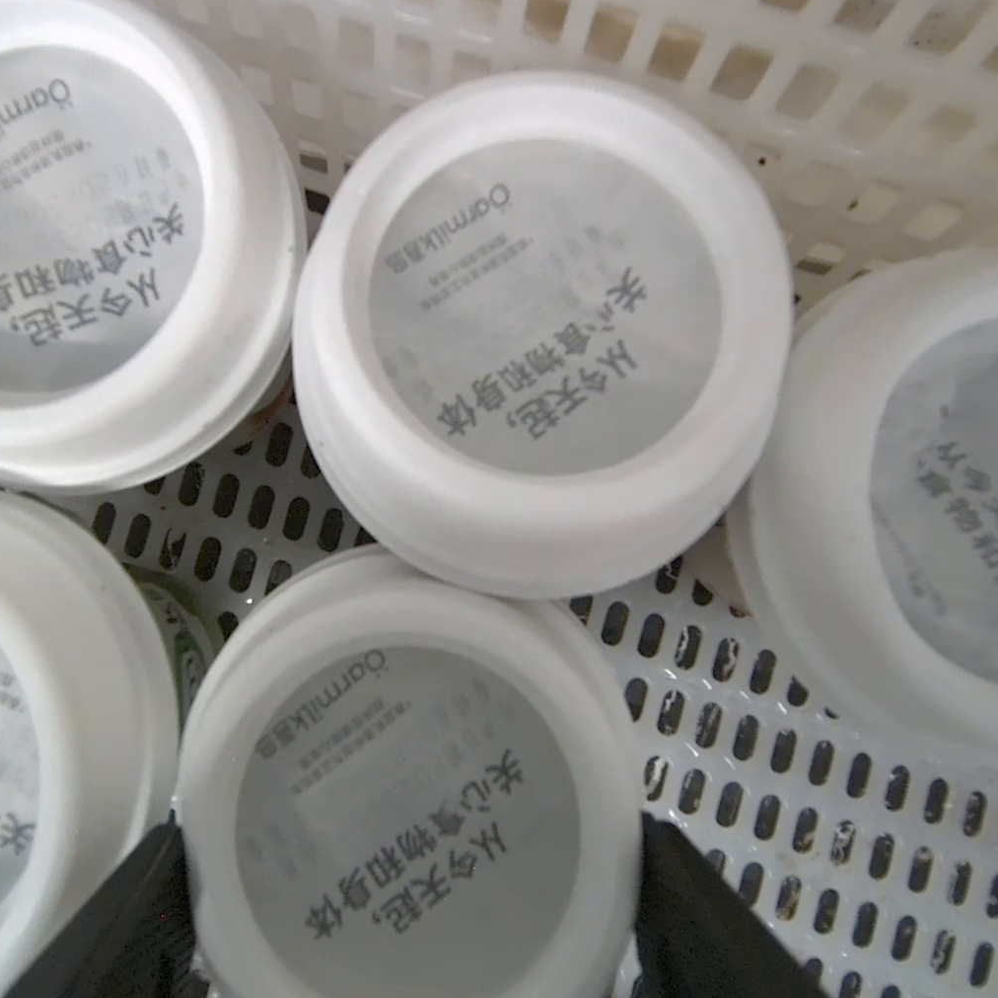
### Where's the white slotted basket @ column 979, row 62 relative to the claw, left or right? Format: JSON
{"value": "right"}

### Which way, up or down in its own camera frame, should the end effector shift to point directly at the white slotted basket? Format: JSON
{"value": "up"}

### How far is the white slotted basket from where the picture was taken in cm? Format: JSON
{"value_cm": 9.4}

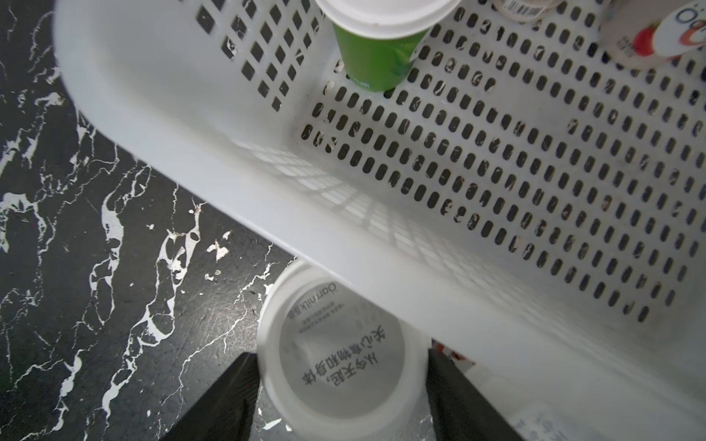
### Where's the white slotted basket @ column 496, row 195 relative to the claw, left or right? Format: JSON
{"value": "right"}

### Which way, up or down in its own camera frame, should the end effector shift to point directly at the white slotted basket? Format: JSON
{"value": "up"}

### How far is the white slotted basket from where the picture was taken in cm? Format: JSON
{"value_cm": 16.0}

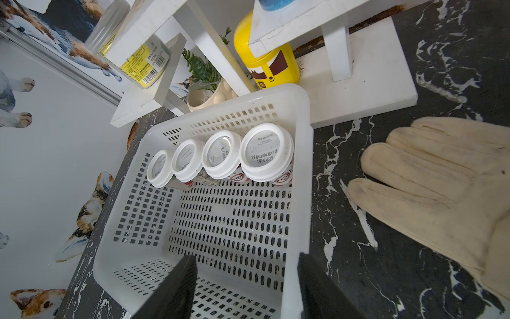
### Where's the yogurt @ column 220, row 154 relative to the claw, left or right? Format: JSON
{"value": "left"}

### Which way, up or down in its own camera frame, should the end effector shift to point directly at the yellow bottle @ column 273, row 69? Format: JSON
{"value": "up"}

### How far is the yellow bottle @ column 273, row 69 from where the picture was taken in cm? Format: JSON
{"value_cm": 27.5}

